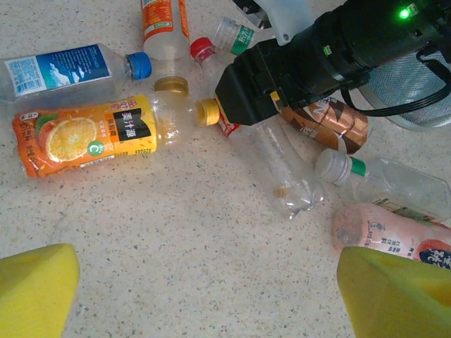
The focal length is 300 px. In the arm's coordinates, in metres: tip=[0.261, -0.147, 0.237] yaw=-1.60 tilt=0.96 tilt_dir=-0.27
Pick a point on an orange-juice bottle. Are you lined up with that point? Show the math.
Orange-juice bottle: at (85, 135)
Where the gripper would land if lowered vertically: (132, 284)
Offset right in the image ≈ -0.061 m
Offset up in the image ≈ 0.121 m
Image right, in the arm's axes = (cos(yaw), sin(yaw)) = (cos(-1.60), sin(-1.60)) = (-0.029, -1.000)
Image up, in the arm's axes = (-sin(yaw), cos(yaw)) = (1.000, -0.029)
Move = offset right × image right + offset up × image up = -0.061 × (-0.029, -1.000) + 0.121 × (1.000, -0.029) = (0.123, 0.057) m
Goal = tip + move = (0.261, -0.147) + (0.123, 0.057) = (0.384, -0.090) m
Distance to move = √(0.123² + 0.057²) = 0.136 m
Lined up (within 0.02 m)? 0.136 ≥ 0.02, so no
